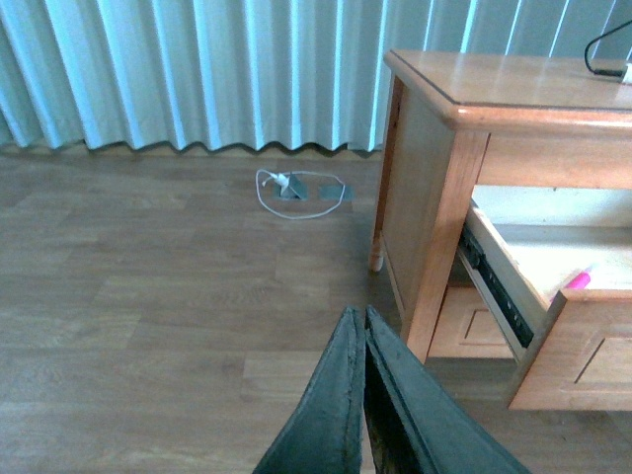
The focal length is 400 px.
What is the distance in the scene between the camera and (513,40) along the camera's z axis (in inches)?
54.88

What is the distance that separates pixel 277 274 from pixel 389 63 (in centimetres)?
54.4

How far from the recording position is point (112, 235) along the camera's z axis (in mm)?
1102

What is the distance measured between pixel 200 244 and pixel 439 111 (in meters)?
0.818

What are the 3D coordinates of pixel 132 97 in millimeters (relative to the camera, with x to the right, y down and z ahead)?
(-691, -548, 1477)

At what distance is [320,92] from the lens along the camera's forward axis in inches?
59.22

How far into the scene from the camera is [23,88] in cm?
146.0

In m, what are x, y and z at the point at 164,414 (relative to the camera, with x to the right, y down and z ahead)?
(-0.255, 0.290, 0.660)

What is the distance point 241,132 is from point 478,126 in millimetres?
1325

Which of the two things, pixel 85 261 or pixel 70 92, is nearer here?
pixel 85 261

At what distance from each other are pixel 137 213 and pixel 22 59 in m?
0.739

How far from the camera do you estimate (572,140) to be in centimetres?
42.2

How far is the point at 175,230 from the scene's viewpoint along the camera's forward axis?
1133mm

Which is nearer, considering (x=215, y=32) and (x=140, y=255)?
(x=140, y=255)

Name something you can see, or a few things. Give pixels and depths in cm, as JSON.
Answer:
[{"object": "drawer", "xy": [553, 326], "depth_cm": 30.7}]

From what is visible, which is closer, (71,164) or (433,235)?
(433,235)

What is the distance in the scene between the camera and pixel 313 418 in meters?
0.063

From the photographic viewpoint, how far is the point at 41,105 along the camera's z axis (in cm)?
146.3
